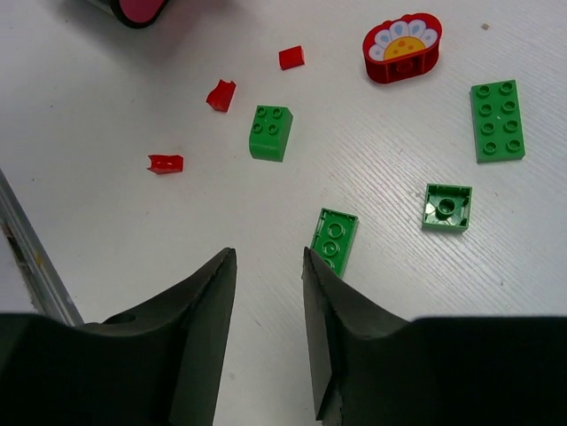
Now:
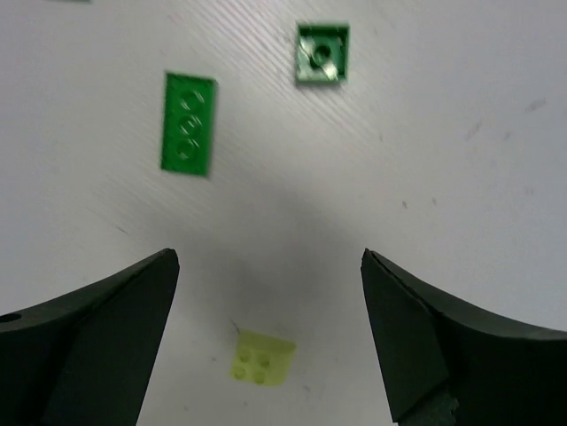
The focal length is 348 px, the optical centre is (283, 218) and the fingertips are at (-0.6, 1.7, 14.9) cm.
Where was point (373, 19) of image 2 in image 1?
[494, 185]
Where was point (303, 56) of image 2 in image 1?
[430, 207]
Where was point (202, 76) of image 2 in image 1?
[347, 214]
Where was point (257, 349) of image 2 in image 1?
out of view
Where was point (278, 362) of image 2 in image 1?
out of view
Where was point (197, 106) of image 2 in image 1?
[339, 235]
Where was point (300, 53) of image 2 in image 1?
[428, 205]
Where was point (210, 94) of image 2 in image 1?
[351, 227]
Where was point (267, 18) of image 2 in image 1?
[404, 179]
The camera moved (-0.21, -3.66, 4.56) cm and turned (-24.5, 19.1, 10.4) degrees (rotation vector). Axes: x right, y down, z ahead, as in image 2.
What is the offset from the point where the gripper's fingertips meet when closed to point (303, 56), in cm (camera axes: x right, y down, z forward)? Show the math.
In image 1: (430, 207)
Lens distortion: small
Without the rotation = (430, 207) rotated by (24.5, -19.1, -10.4) degrees = (296, 35)
Shift in y = 35 − 56 = -21 px
Pixels from centre = 35 − 218 = -183 px
Depth = (focal length × move down − pixels from centre × move ahead) ÷ shift = (348 × (-3.66) − (-183) × 4.56) ÷ (-21) = (-1273.68 − (-834.48)) ÷ (-21) = -439.2 ÷ (-21) = 20.9 cm
Right of the camera = (x − centre x) × depth ÷ focal length = (303 − 283) × 20.9 ÷ 348 = 1.2 cm
Down from the camera = (y − centre y) × depth ÷ focal length = (56 − 218) × 20.9 ÷ 348 = -9.7 cm
From the fingertips = (right, down, depth) − fingertips = (1.2, -9.7, 20.9) − (-0.6, 1.7, 14.9) = (1.8, -11.4, 6.0) cm
Would closing now pinch that exact spot? no
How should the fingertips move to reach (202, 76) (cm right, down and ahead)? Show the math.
In image 1: (347, 214)
Lens distortion: small
Without the rotation = (347, 214) rotated by (24.5, -19.1, -10.4) degrees = (212, 52)
Shift in y = 52 − 76 = -24 px
Pixels from centre = 52 − 218 = -166 px
Depth = (focal length × move down − pixels from centre × move ahead) ÷ shift = (348 × (-3.66) − (-166) × 4.56) ÷ (-24) = (-1273.68 − (-756.96)) ÷ (-24) = -516.72 ÷ (-24) = 21.5 cm
Right of the camera = (x − centre x) × depth ÷ focal length = (202 − 283) × 21.5 ÷ 348 = -5.0 cm
Down from the camera = (y − centre y) × depth ÷ focal length = (76 − 218) × 21.5 ÷ 348 = -8.8 cm
From the fingertips = (right, down, depth) − fingertips = (-5.0, -8.8, 21.5) − (-0.6, 1.7, 14.9) = (-4.4, -10.5, 6.6) cm
Would closing now pinch that exact spot? no
